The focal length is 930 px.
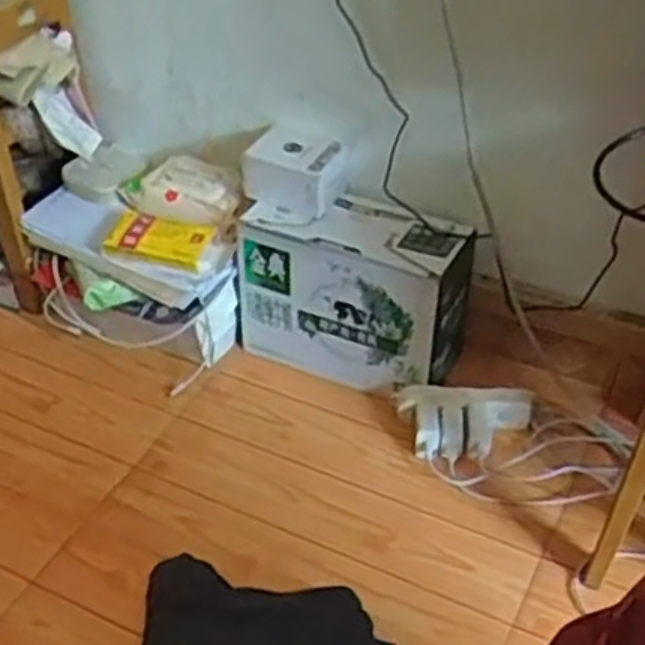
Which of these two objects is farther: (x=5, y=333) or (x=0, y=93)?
(x=5, y=333)

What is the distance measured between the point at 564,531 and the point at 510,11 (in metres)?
0.572

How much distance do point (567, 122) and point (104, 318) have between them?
0.638 m

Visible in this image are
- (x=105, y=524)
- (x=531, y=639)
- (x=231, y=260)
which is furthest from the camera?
(x=231, y=260)

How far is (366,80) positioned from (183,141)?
346mm

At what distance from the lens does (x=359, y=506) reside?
1.097 m

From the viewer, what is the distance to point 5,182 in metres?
1.219

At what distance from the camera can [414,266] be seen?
1111 millimetres

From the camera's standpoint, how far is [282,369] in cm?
126.9

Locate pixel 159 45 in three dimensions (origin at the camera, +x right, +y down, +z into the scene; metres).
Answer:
(-0.204, -0.344, 1.180)

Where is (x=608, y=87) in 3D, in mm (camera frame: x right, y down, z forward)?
(306, -250, 1024)

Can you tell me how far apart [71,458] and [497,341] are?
0.579 metres

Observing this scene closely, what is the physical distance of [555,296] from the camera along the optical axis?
3.895ft

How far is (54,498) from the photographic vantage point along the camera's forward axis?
109.8cm

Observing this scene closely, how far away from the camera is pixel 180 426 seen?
1199 millimetres

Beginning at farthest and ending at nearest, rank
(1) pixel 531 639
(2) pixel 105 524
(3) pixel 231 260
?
(3) pixel 231 260 > (2) pixel 105 524 > (1) pixel 531 639

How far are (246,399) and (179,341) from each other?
121mm

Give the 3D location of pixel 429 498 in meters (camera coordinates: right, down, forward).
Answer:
(0.129, 0.213, 1.110)

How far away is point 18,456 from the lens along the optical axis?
1147 mm

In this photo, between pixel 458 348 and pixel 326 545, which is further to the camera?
pixel 458 348

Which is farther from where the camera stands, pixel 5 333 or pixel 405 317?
pixel 5 333

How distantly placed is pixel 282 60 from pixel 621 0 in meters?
0.404

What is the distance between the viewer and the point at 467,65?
1.001m
